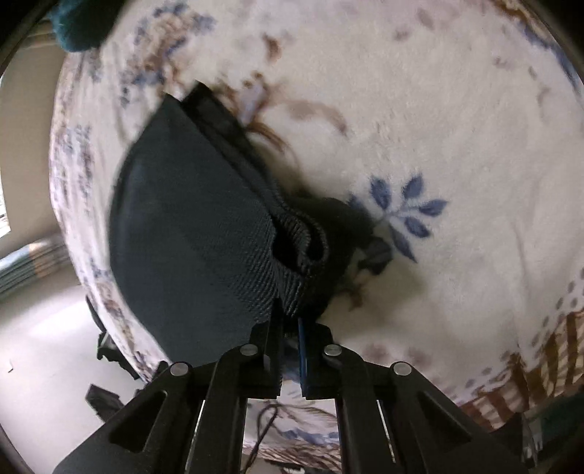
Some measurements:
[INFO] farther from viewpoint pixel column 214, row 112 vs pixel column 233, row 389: Pixel column 214, row 112
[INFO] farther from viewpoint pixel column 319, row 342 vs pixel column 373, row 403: Pixel column 319, row 342
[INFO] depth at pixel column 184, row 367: 0.06 m
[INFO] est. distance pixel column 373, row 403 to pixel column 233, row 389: 0.04 m
